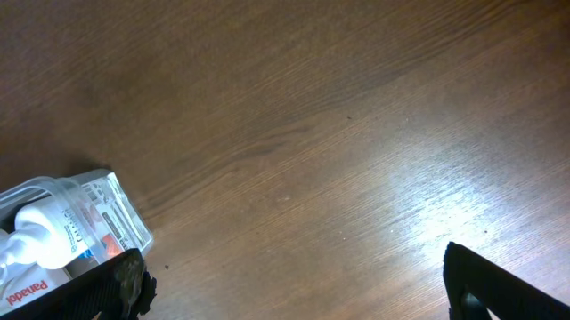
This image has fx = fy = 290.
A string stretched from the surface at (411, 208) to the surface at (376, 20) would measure 221mm.
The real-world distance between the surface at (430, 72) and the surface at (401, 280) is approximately 256mm.
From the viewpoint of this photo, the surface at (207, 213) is 349mm away.
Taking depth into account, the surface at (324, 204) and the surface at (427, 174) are 127mm apart.
